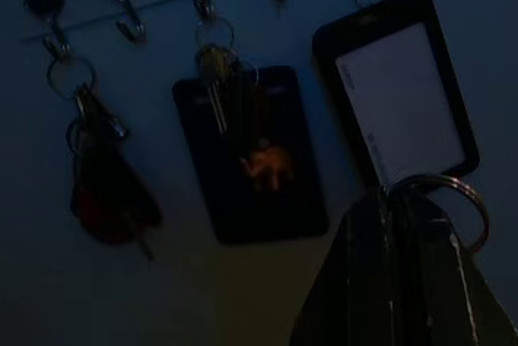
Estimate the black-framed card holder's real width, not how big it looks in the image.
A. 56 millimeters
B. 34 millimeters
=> A. 56 millimeters
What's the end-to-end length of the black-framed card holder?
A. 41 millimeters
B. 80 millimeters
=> B. 80 millimeters
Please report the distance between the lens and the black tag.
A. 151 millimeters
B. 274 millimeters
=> B. 274 millimeters
